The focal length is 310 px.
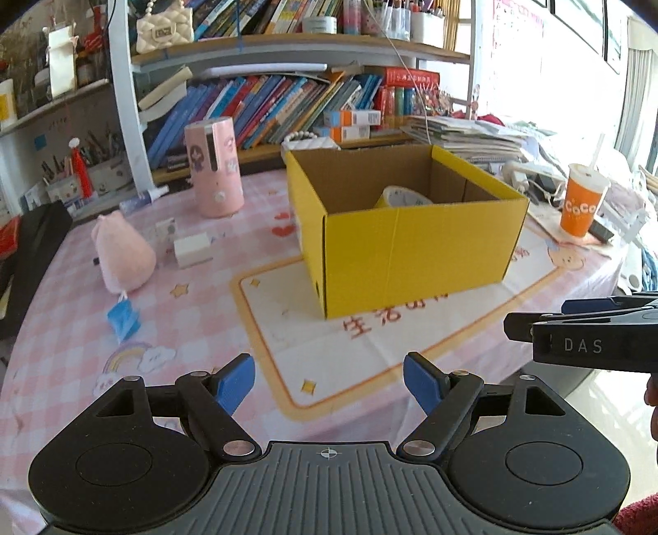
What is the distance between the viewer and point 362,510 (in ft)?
0.141

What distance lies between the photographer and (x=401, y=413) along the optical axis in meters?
0.252

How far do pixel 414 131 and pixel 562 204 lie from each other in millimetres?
433

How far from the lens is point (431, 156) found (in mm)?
450

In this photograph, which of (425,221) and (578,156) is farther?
(578,156)

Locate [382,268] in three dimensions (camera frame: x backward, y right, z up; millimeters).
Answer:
(-286, 49, 15)

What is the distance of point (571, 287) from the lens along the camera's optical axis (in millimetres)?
350

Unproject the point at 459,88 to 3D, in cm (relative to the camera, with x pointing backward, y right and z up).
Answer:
(-86.3, 46.2, 69.9)

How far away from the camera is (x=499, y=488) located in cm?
4.3

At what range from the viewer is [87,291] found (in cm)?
34.7

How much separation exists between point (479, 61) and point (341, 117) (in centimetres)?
50.7

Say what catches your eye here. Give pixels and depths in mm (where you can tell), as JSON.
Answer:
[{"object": "tape roll", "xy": [404, 196], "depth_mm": 335}, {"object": "white block", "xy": [192, 248], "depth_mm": 379}, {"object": "blue packet", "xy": [123, 320], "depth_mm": 285}, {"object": "pink canister", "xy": [214, 166], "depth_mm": 434}, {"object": "pink plush", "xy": [123, 255], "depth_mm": 313}, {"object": "tablecloth", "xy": [61, 350]}]

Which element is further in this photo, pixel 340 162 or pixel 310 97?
pixel 310 97

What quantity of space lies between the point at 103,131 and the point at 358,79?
750 mm

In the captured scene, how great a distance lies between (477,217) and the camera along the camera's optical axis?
276 millimetres

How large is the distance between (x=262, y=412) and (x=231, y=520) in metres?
0.207

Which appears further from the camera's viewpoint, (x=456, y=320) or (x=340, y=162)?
(x=340, y=162)

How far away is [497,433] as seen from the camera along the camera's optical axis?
0.195 ft
